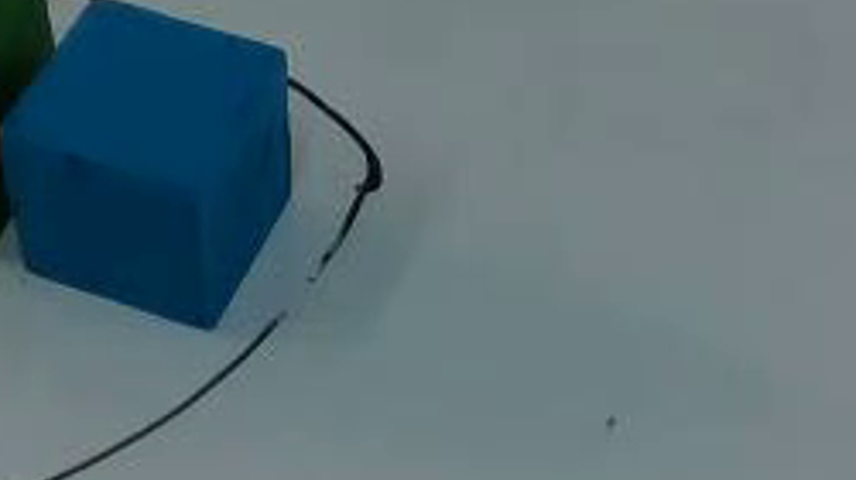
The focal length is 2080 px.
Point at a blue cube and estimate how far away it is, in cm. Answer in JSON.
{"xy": [145, 156], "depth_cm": 45.4}
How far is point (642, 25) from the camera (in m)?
0.557
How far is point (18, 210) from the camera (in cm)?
47.7
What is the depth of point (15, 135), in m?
0.458
